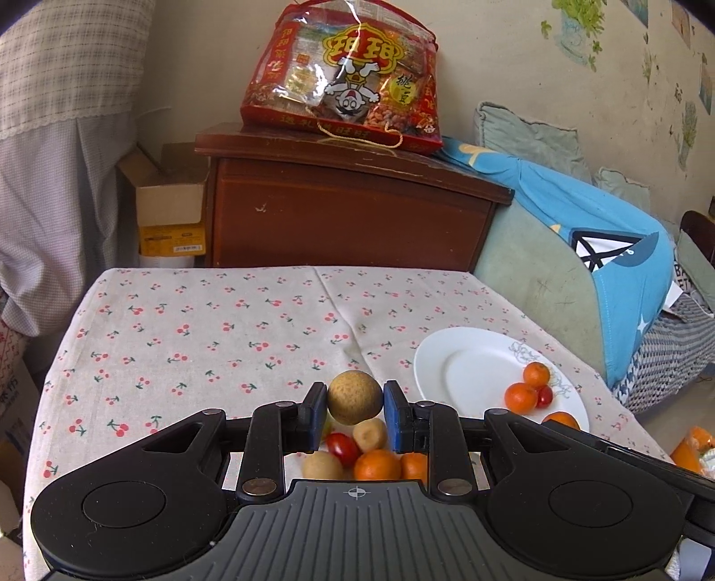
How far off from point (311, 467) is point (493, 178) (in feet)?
1.835

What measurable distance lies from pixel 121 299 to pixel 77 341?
0.080 metres

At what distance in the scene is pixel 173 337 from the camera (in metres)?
0.277

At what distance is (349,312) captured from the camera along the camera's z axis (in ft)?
1.220

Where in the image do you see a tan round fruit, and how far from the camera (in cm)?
[355, 397], 13.8 cm

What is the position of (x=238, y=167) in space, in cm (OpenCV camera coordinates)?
(-15.0, -17.7, 37.2)

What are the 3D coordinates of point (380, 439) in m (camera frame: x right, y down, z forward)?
(0.015, 0.091, 0.220)

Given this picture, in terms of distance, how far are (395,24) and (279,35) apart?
0.745 feet

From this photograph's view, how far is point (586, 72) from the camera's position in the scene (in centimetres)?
74.1

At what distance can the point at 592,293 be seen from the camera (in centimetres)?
36.2

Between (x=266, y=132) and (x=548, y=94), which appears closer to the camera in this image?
(x=266, y=132)

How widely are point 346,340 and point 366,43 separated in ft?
1.734

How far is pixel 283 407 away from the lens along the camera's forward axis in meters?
0.102

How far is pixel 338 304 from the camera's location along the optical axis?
1.265ft

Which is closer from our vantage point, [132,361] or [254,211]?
[132,361]

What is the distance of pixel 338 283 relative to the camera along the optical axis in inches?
16.76

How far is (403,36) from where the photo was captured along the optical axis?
1.577 feet

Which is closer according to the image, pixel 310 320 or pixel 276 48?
pixel 310 320
